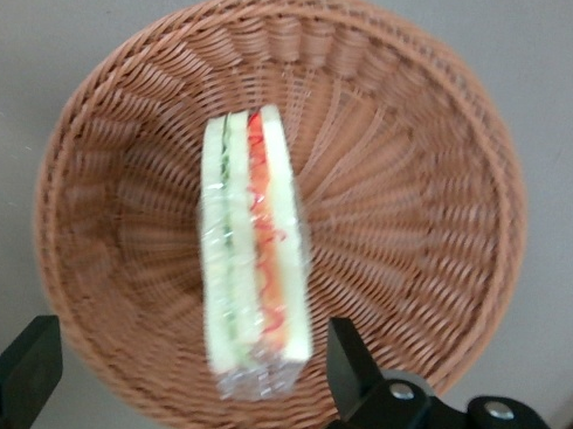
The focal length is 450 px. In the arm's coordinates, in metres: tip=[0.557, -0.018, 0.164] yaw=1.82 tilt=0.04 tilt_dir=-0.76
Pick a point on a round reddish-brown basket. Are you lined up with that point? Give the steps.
Round reddish-brown basket: pixel (406, 166)
Going straight down, the gripper lands at: (210, 259)
Gap right in the image: about 0.125 m
Gap up in the image: about 0.034 m
Image right, in the arm's axes = (cos(yaw), sin(yaw)) = (cos(1.82), sin(1.82)) = (-0.247, 0.969)
Image up, in the arm's axes = (-sin(yaw), cos(yaw)) = (-0.969, -0.247)
Move = gap right * image right + gap up * image up = 0.125 * (-0.247, 0.969) + 0.034 * (-0.969, -0.247) = (-0.064, 0.113) m
New position = tip + move = (0.557, -0.018) + (-0.064, 0.113) = (0.493, 0.095) m
Distance to move = sqrt((-0.064)^2 + 0.113^2) = 0.130 m
Lined up (within 0.02 m)? 0.130 >= 0.02, so no
